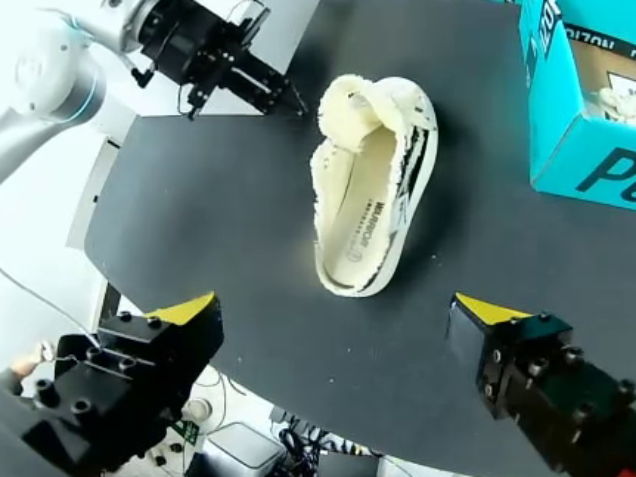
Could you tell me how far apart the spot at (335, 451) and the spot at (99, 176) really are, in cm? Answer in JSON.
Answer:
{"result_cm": 127.2}
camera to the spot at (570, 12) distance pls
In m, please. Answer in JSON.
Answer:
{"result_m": 0.237}
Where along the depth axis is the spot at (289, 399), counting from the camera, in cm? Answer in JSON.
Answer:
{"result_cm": 34.3}
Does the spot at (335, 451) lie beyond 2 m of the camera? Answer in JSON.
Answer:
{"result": false}
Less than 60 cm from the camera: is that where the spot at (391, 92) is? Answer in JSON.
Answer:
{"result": true}
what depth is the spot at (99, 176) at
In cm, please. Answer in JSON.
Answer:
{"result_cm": 93.4}
